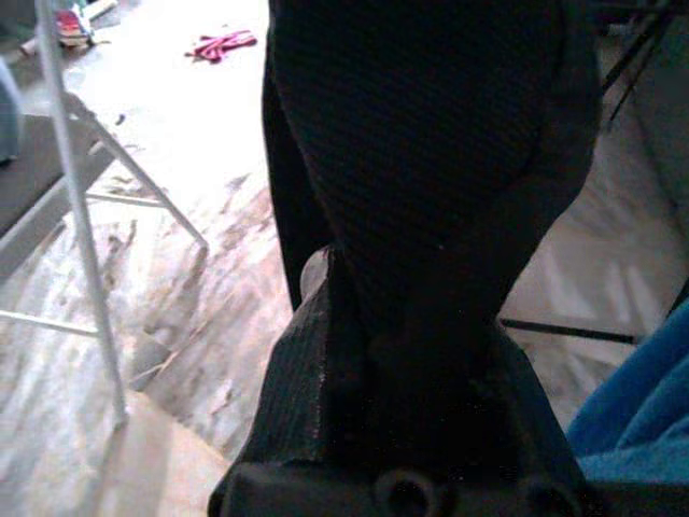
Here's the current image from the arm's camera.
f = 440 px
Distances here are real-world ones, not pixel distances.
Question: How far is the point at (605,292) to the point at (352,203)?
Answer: approx. 99.3 cm

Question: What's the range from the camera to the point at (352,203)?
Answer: approx. 6.2 cm

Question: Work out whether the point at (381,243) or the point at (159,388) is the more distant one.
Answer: the point at (159,388)

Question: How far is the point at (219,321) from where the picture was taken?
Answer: approx. 91.9 cm

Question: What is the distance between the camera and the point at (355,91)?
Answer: approx. 6.1 cm

